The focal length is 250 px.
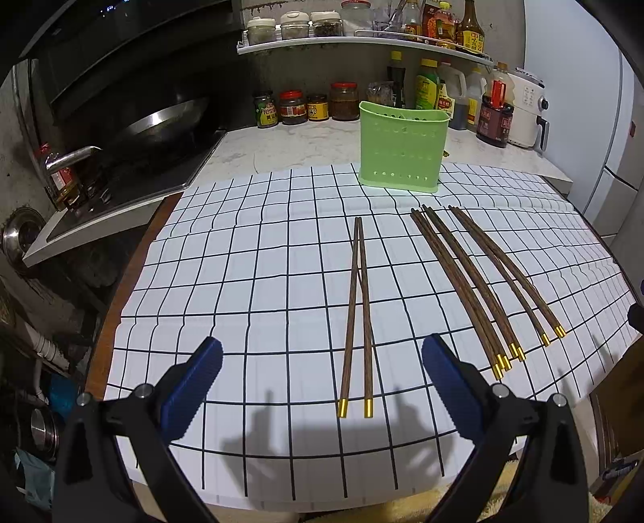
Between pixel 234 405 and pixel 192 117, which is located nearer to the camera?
pixel 234 405

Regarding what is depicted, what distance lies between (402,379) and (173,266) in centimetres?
31.2

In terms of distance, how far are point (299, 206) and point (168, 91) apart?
0.730 meters

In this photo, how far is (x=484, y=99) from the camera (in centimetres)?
50.9

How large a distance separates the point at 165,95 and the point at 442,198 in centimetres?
89.6

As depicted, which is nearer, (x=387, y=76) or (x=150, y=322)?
(x=150, y=322)

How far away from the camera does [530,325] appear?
0.206 m

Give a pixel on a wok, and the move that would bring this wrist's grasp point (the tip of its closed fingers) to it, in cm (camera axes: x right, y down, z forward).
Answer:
(157, 129), offset (-41.5, -39.4, 32.0)

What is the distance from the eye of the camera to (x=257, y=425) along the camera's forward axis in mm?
173

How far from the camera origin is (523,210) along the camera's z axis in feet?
1.129

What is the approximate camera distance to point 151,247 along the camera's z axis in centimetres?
32.8

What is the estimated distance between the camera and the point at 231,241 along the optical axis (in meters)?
0.322

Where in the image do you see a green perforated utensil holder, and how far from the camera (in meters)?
(403, 149), 0.336 meters

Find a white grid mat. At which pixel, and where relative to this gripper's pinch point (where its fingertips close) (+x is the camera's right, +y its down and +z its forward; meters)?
(242, 282), offset (-0.091, -0.022, 0.146)

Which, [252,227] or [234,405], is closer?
[234,405]

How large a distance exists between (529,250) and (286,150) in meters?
0.544

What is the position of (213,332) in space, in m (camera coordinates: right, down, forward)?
(-0.110, 0.063, 0.232)

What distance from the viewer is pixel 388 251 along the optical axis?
29.4 centimetres

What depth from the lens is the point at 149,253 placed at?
0.322 m

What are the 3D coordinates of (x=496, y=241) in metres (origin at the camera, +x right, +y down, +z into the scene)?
(0.258, -0.044, 0.299)
